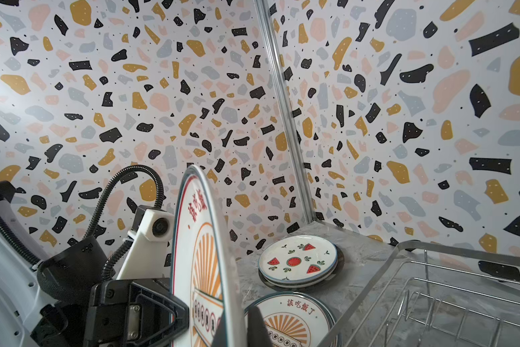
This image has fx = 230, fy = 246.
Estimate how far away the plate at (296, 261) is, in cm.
59.4
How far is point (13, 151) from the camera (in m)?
0.61
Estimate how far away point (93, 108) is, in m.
0.66
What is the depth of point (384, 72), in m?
0.50
